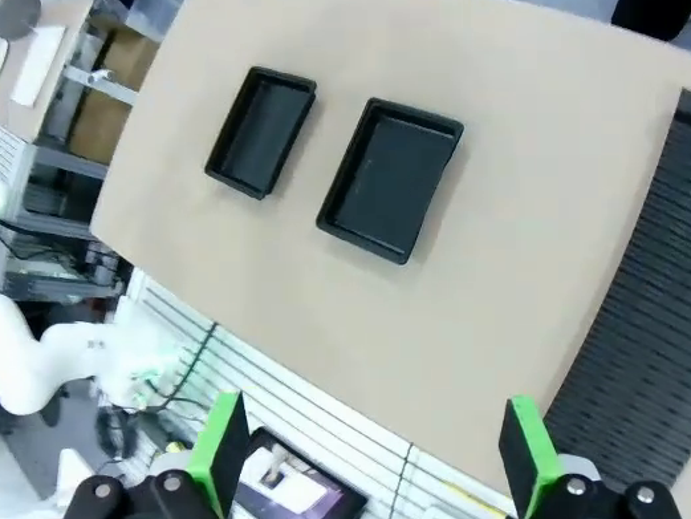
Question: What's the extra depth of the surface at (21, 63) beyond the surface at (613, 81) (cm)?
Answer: 113.3 centimetres

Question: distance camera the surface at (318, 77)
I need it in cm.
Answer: 68.8 centimetres

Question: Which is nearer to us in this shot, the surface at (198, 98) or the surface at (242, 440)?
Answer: the surface at (242, 440)

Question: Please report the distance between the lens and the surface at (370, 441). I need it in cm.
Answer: 72.7 centimetres

